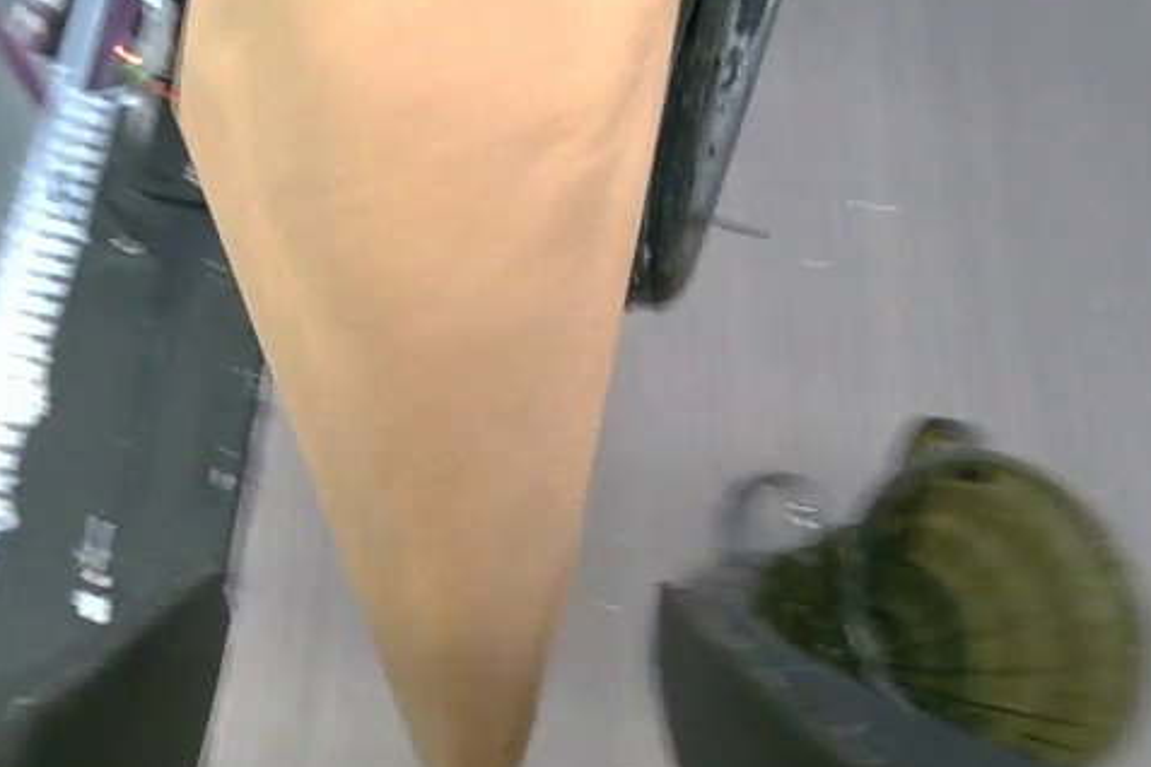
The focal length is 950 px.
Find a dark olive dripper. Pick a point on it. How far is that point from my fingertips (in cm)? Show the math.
Where the fingertips would meet: pixel (437, 602), depth ≈ 14.9 cm
Dark olive dripper: pixel (978, 596), depth ≈ 33.5 cm
Forward = object depth − fingertip depth = 33.5 − 14.9 = 18.6 cm
Right of the fingertips ≈ 19.0 cm
Down from the fingertips ≈ 2.1 cm
Total distance = √(forward² + right² + down²) = √(18.6² + 19.0² + 2.1²) = 26.7 cm
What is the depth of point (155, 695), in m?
0.117
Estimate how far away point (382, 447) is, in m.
0.101
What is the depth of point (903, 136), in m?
0.569
